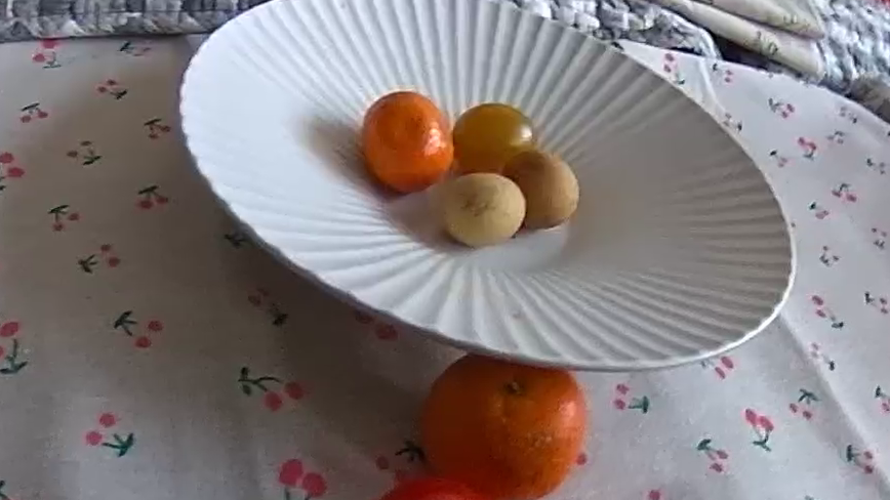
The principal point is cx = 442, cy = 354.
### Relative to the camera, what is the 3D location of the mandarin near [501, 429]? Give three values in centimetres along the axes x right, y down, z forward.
[1.8, 2.1, 18.2]

